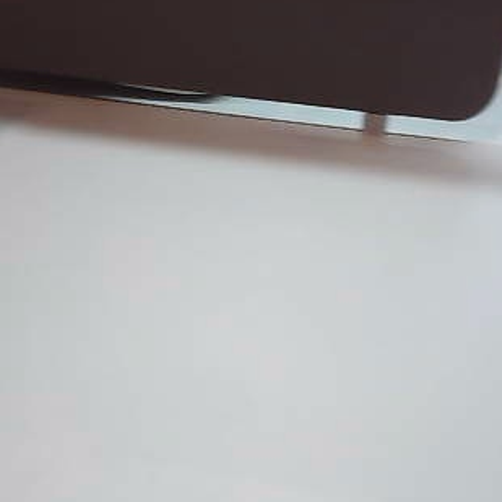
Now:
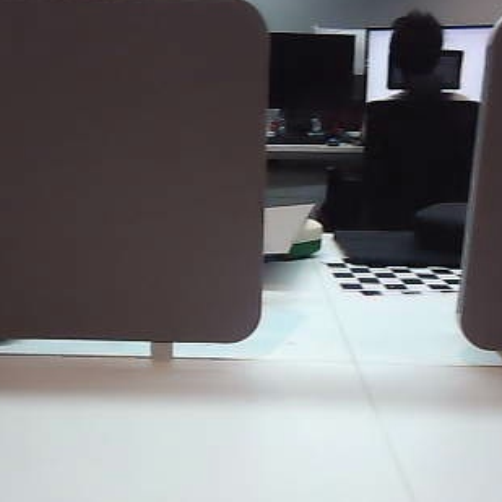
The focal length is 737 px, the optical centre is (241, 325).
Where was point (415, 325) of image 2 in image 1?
out of view
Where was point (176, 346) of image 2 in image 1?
[390, 120]
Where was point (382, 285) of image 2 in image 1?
out of view
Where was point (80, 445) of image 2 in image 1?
[300, 209]
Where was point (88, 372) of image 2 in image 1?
[297, 139]
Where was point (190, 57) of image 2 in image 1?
out of view
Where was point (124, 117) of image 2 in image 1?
out of view
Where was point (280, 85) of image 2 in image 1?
out of view
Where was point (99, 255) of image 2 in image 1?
[325, 3]
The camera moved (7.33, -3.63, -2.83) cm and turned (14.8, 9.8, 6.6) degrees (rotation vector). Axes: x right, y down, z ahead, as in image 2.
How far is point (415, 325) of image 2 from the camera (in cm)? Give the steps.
Same point in image 1: out of view, so can't triangulate
Estimated depth ≈ 91.1 cm
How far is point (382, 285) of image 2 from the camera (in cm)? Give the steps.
Same point in image 1: out of view, so can't triangulate
Estimated depth ≈ 109.3 cm
